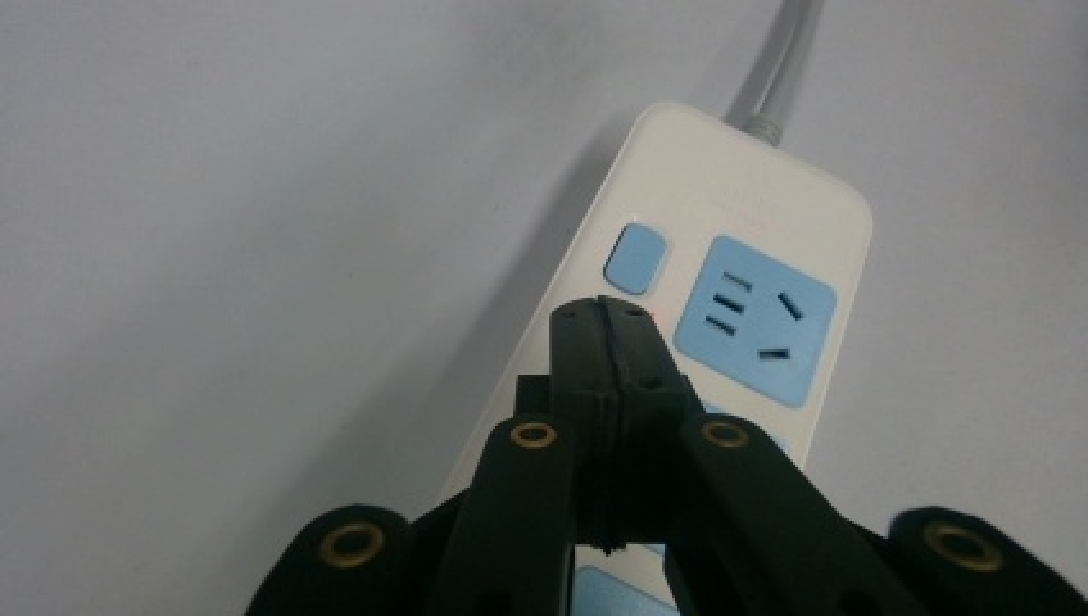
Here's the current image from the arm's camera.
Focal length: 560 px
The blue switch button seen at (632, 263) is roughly 0.011 m across.
